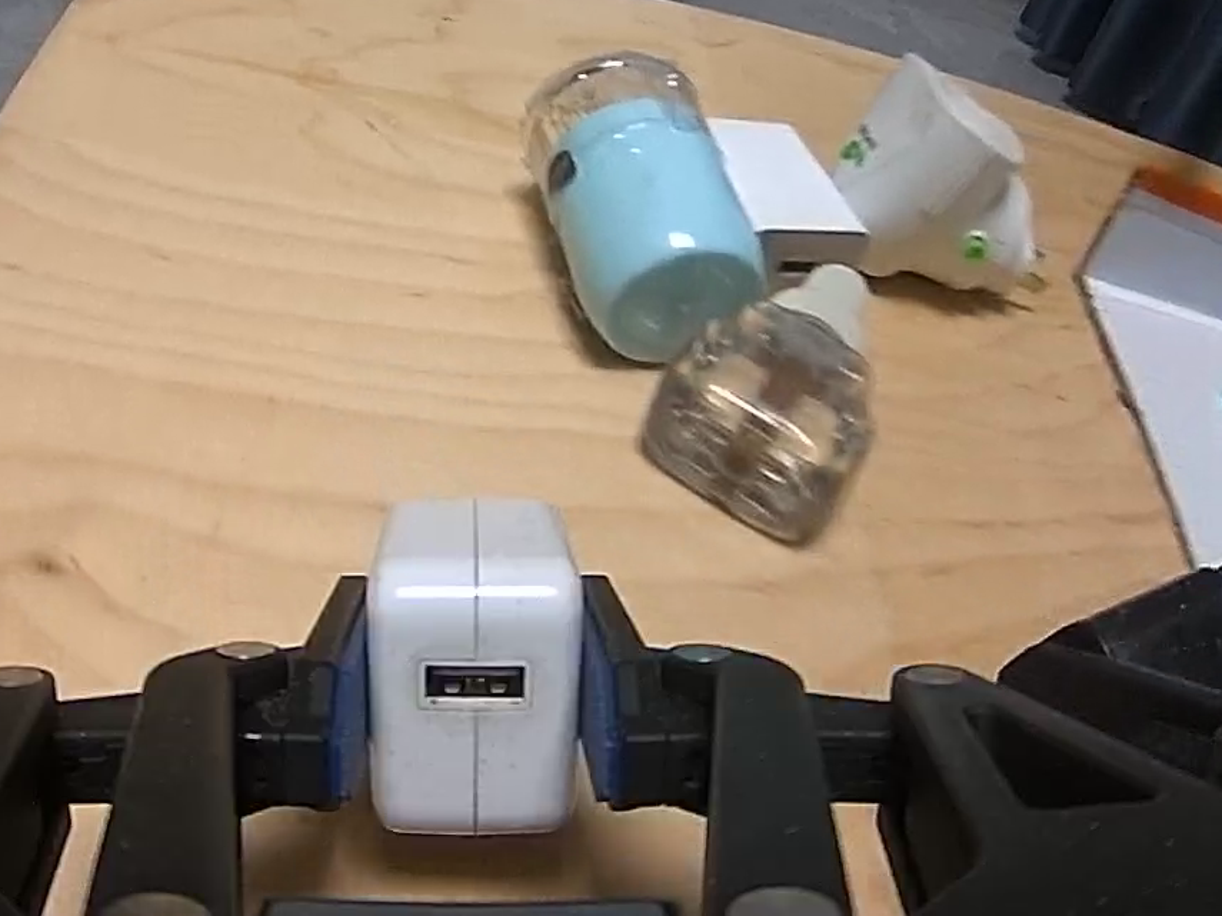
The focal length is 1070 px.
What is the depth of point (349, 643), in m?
0.124
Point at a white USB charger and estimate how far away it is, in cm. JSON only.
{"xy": [476, 665], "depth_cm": 12.8}
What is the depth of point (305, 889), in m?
0.155
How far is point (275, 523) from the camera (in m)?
0.202
